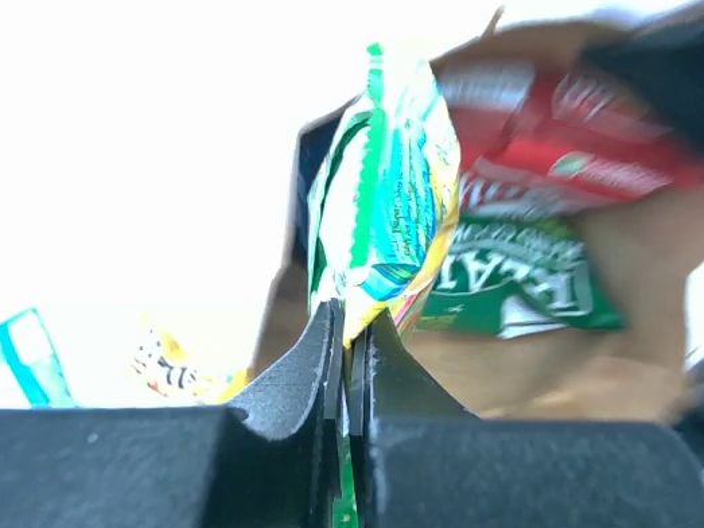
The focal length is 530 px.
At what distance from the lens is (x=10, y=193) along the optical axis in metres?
0.533

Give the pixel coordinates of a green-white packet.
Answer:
(393, 186)

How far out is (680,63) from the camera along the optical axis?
198 mm

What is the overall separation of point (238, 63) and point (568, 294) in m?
0.425

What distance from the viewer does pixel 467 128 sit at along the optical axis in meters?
0.289

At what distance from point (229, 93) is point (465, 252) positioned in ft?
1.119

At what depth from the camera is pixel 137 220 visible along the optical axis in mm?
530

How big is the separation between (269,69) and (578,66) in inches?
15.67

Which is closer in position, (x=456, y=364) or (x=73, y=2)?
(x=456, y=364)

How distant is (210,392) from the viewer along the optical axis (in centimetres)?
49.4

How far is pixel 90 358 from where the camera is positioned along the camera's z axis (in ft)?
1.634

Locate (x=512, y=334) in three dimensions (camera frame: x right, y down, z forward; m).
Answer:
(0.112, 0.049, 0.361)

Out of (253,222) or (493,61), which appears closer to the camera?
(493,61)

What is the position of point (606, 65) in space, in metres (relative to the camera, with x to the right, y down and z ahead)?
(0.115, -0.090, 0.228)

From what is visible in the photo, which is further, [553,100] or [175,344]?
[175,344]

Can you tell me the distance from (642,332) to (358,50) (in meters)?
0.423

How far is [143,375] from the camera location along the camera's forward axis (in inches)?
19.52

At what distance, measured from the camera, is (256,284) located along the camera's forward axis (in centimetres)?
51.8
